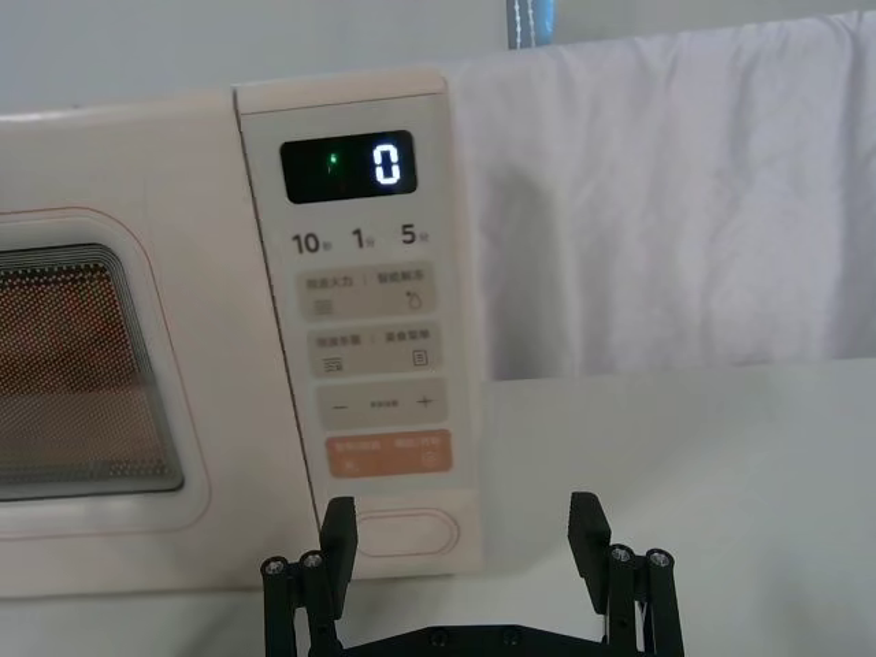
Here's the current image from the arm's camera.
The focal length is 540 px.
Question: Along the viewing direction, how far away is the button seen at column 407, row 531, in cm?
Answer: 26.8 cm

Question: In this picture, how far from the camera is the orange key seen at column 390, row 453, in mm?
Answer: 252 mm

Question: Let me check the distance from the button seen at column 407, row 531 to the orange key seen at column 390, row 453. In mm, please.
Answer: 46 mm

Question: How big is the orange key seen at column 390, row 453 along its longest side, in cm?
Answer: 5.8 cm

